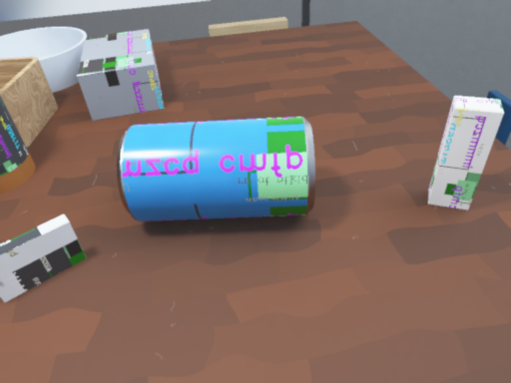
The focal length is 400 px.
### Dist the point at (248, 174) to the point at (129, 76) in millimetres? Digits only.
219

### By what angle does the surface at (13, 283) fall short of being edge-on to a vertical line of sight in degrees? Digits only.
0

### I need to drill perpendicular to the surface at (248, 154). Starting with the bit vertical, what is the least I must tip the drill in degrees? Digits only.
39

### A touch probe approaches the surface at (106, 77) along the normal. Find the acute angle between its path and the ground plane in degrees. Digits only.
1

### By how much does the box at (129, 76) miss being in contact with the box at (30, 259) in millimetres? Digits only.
189

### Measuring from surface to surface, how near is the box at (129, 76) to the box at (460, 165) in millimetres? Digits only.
271

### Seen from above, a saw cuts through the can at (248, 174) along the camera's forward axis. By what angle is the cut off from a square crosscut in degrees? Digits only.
0

